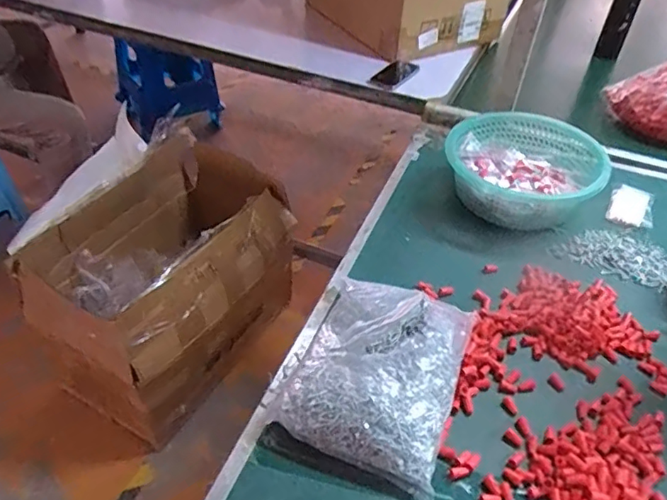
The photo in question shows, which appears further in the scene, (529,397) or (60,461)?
(60,461)

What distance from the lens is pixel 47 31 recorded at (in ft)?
7.960

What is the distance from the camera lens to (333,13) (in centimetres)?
176.0

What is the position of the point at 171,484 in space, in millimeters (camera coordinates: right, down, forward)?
(-402, 584, 1363)

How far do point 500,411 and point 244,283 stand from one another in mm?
849

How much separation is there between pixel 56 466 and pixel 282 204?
2.917 feet

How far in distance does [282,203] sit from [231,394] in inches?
21.34

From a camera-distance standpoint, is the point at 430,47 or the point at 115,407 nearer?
the point at 115,407

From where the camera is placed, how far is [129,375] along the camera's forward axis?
117.9 cm

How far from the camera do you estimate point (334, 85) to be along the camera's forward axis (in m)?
1.420

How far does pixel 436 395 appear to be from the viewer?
667 millimetres

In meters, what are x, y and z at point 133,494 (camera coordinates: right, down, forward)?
(-0.489, 0.598, 1.341)

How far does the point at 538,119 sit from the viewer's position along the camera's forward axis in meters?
1.077

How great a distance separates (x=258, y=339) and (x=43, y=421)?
0.609 metres

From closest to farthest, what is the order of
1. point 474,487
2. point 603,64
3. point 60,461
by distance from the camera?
point 474,487
point 60,461
point 603,64

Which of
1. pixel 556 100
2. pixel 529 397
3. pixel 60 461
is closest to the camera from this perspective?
pixel 529 397

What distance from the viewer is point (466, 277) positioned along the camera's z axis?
0.875 metres

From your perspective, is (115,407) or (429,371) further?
(115,407)

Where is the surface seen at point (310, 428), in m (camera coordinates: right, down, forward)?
(-0.027, 0.209, 0.641)

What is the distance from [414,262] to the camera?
905mm

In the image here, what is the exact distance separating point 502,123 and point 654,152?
1.432 feet

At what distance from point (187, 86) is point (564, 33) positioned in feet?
5.234

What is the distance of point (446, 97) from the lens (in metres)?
1.316
